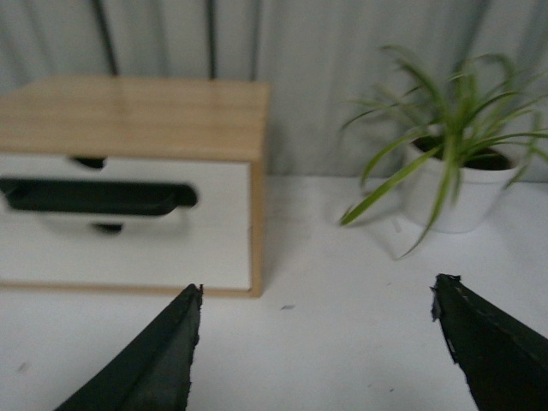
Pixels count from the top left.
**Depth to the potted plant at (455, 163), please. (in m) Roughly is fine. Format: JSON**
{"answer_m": 0.49}

